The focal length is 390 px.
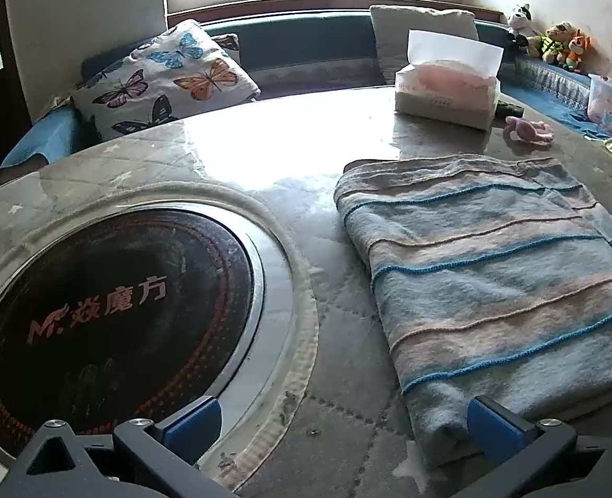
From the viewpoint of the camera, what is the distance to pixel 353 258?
0.865ft

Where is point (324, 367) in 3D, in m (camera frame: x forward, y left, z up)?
(0.198, -0.009, -0.062)

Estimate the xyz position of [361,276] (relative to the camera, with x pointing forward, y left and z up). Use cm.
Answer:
(25.0, -3.6, -1.8)

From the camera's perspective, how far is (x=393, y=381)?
188 millimetres

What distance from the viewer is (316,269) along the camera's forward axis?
0.836ft

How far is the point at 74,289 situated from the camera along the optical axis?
24.4cm

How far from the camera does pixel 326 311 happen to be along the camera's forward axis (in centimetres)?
22.7

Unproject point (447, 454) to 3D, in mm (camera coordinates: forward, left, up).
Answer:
(143, -61, -89)

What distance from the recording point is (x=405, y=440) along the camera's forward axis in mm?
163

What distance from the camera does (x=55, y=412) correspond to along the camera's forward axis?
170 millimetres

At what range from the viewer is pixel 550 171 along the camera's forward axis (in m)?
0.342

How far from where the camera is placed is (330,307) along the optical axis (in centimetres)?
22.9
